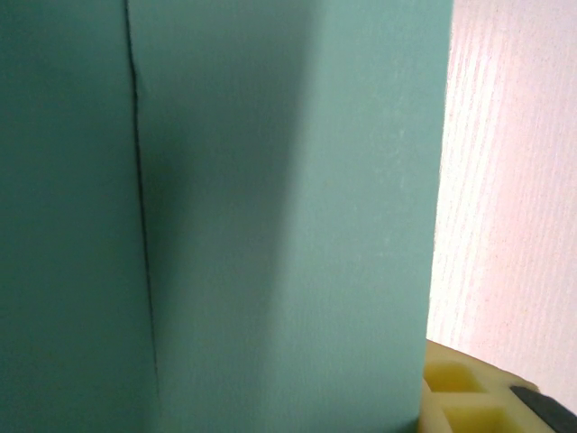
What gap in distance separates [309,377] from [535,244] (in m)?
0.156

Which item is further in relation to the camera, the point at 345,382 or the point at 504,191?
the point at 504,191

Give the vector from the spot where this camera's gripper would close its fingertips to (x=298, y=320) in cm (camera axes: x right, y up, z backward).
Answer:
(0.0, 1.8, 3.8)

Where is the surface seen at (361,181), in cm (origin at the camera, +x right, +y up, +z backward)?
(1.1, 0.5, -5.3)

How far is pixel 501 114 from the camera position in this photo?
0.510ft

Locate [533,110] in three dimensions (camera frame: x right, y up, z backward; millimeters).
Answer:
(110, 47, -155)

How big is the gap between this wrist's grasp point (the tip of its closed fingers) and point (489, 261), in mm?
117

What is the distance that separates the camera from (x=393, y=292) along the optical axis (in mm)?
56

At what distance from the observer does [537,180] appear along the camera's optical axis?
6.27 inches

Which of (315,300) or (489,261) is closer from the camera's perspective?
(315,300)

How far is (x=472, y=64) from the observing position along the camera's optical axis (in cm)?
15.2

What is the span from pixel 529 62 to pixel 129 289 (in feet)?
0.595

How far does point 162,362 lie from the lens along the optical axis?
57 millimetres

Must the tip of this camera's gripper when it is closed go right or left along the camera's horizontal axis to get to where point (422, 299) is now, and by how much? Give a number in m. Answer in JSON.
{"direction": "right", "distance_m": 0.021}

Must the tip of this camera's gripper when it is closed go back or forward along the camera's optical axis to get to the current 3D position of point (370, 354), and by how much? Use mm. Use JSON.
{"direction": "back", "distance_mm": 37}

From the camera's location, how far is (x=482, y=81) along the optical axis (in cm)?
15.3

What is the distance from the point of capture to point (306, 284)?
5.5cm

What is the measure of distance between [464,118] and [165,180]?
146 millimetres

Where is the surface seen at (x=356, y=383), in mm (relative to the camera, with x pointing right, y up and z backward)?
(11, -27, -56)

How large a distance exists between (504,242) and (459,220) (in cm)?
2.4

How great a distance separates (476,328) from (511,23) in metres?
0.138

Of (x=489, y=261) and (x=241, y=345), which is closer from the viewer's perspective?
(x=241, y=345)

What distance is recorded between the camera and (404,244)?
5.6 cm

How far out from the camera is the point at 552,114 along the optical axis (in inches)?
6.13
